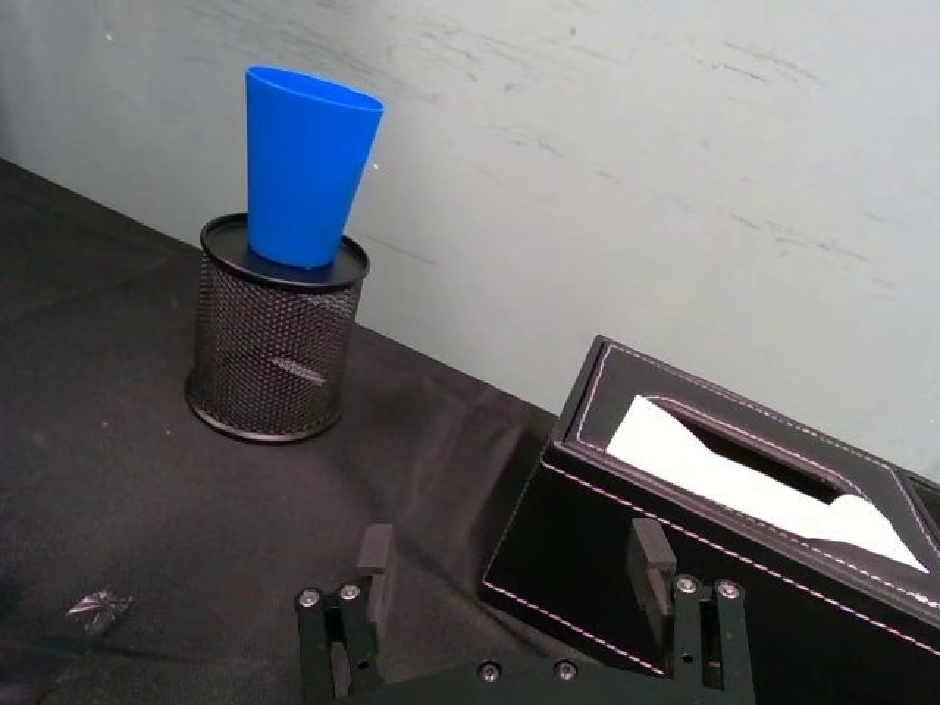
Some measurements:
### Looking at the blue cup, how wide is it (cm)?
5.0 centimetres

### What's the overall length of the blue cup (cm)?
9.4 centimetres

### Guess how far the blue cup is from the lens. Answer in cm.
24.5 centimetres

